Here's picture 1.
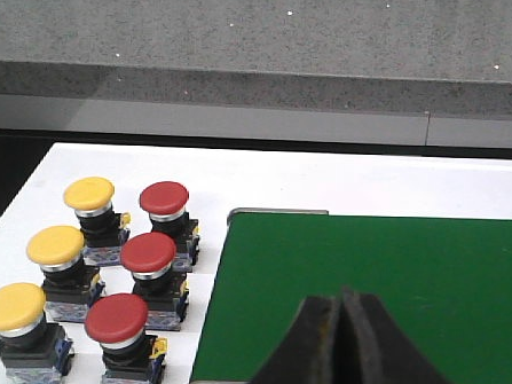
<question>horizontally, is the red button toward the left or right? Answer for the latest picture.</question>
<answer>Left</answer>
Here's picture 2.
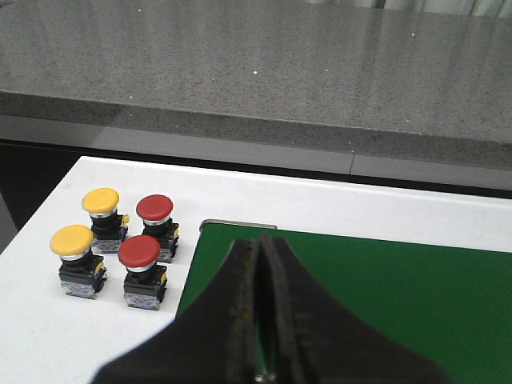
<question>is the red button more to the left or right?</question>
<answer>Left</answer>
